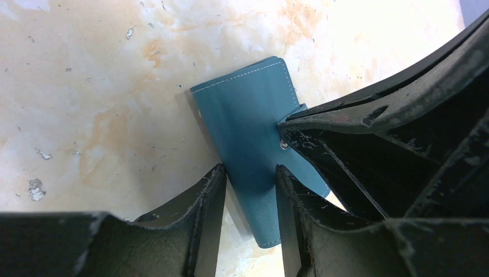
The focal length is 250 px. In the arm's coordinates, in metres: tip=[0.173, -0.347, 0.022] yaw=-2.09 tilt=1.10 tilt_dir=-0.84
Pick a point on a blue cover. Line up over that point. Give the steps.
Blue cover: pixel (247, 99)
Where the gripper would land: (248, 171)
Gap right in the image: about -0.005 m
Gap up in the image: about 0.042 m
Image right, in the arm's axes = (cos(yaw), sin(yaw)) = (cos(-2.09), sin(-2.09)) = (-0.496, -0.868)
Image up, in the arm's axes = (-sin(yaw), cos(yaw)) = (0.868, -0.496)
Move = gap right * image right + gap up * image up = -0.005 * (-0.496, -0.868) + 0.042 * (0.868, -0.496) = (0.039, -0.016) m
New position = tip + move = (0.173, -0.347) + (0.039, -0.016) = (0.212, -0.363) m
Length of the move = sqrt(0.039^2 + (-0.016)^2) = 0.042 m
Lined up before moving (within 0.02 m)? 0.042 >= 0.02, so no
